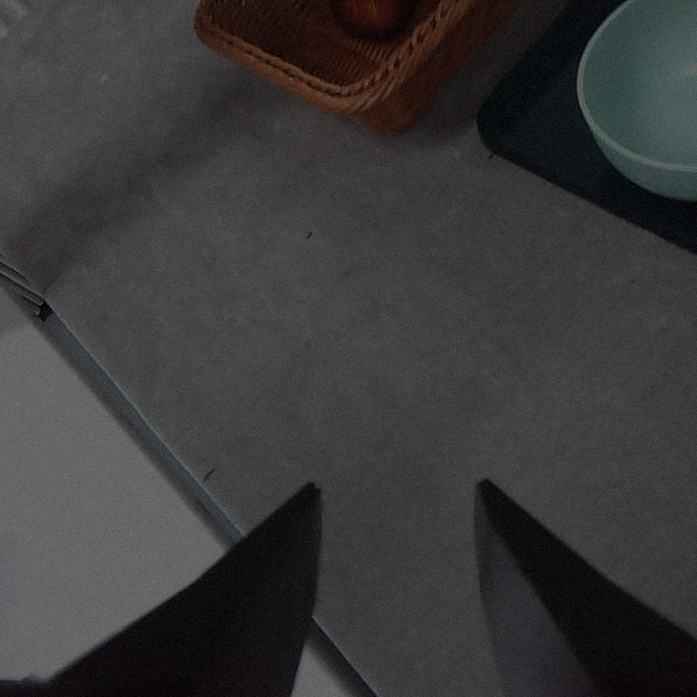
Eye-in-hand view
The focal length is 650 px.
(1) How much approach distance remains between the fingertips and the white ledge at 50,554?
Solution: 21.3 cm
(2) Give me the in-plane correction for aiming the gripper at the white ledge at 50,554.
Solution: 20.4 cm left; 18.2 cm down
